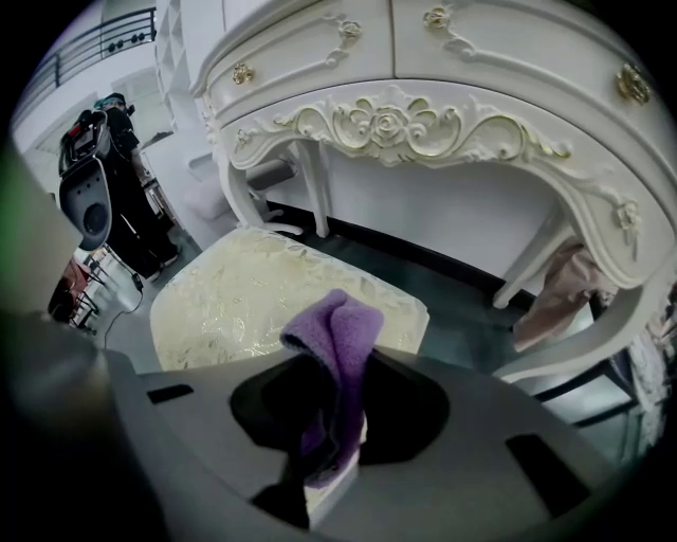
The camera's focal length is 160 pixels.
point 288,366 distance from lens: 2.7 inches
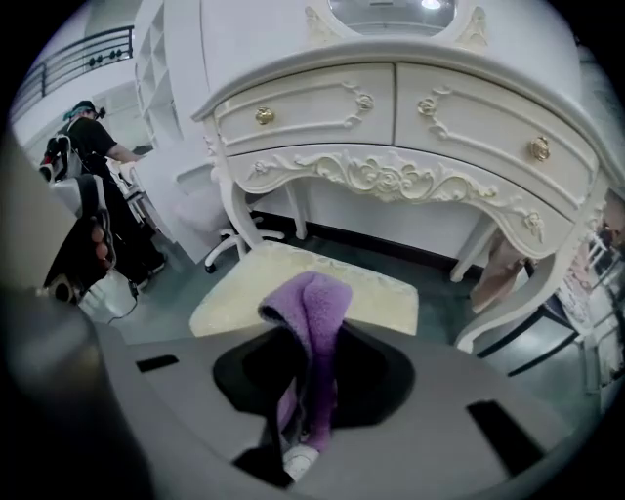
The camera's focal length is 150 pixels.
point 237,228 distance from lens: 19.7 inches
